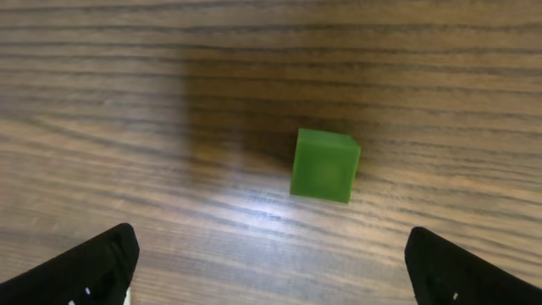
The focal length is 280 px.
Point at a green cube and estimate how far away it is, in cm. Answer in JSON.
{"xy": [325, 165], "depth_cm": 11.6}
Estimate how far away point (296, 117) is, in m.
0.139
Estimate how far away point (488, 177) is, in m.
0.139
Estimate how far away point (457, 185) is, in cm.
14.1
